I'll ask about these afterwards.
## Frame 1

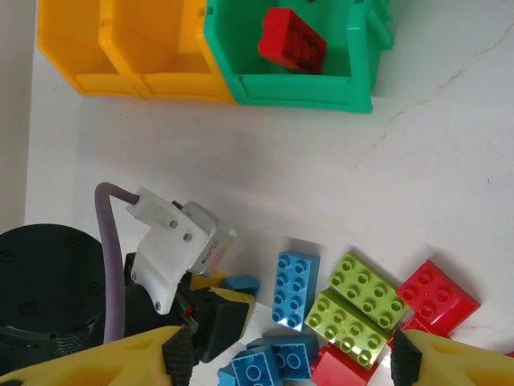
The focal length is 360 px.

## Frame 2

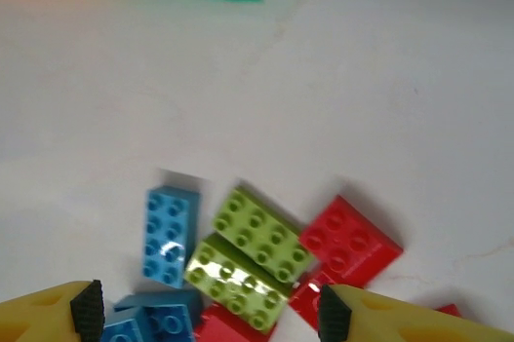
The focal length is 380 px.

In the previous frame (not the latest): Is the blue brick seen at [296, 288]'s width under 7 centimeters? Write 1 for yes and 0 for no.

1

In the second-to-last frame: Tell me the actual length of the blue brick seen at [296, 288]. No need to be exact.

Probably 7 centimeters.

